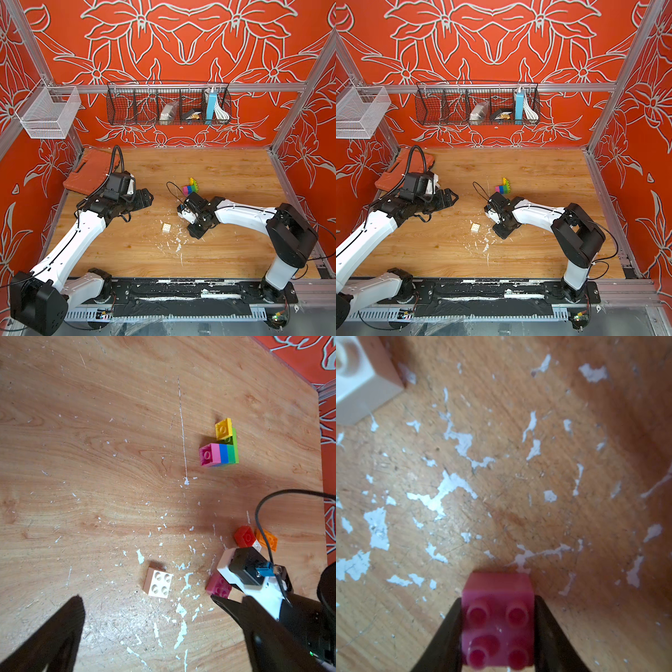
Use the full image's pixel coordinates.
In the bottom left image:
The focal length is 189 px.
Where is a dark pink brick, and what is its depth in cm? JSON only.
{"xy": [219, 587], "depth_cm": 32.9}
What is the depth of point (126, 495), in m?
0.275
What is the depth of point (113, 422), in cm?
26.8
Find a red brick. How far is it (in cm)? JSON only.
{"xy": [245, 536], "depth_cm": 39.0}
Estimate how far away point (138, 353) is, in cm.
29.8
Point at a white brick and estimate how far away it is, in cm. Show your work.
Position in the image: (158, 583)
Opposite edges: (145, 580), (170, 587)
Apparent size = √((170 − 145)² + (587 − 580)²) = 26 px
True size ≈ 4.1 cm
Distance from the camera = focal length × true size / apparent size = 189 × 4.1 / 26 = 29.8 cm
